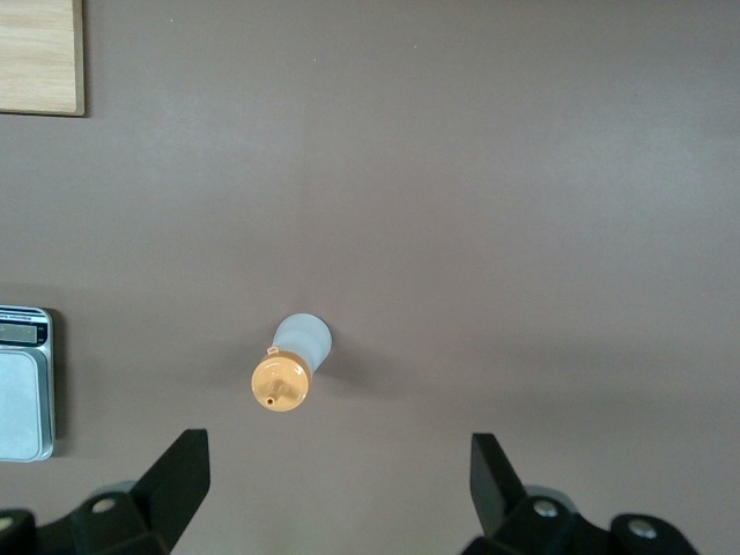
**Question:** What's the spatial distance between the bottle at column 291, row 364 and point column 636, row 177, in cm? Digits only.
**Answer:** 45.1

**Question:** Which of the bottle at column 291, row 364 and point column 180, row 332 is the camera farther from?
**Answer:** point column 180, row 332

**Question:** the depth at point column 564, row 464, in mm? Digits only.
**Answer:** 579

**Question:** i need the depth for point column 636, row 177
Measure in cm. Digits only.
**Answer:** 52.8

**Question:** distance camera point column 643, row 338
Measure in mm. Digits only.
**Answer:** 553

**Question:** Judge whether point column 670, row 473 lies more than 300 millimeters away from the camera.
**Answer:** Yes

